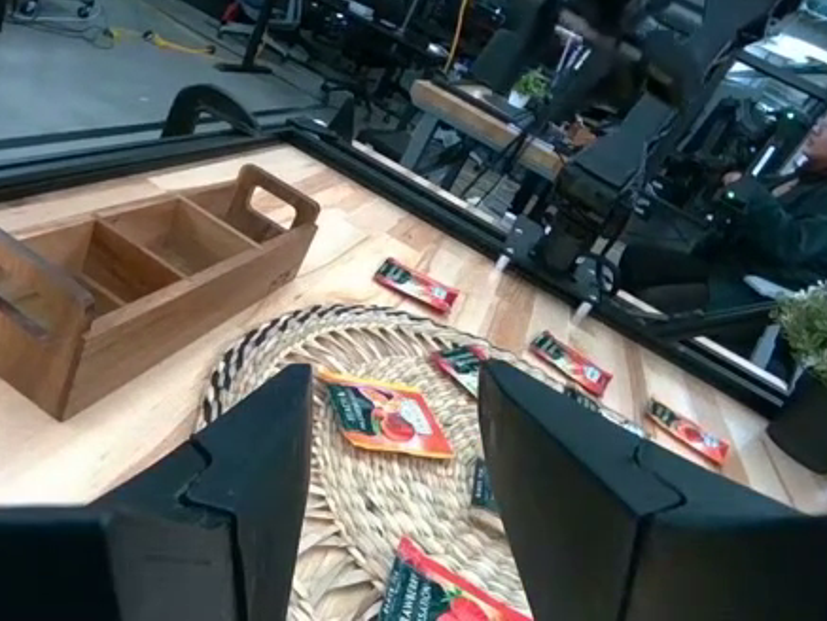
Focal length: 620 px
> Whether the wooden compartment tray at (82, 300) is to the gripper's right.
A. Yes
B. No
B
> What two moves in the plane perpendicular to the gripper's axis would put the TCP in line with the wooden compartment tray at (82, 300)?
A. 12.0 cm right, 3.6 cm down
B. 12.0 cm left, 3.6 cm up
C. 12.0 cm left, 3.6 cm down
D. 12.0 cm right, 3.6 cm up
C
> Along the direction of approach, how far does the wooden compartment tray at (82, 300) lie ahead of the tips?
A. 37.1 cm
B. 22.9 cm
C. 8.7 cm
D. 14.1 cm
D
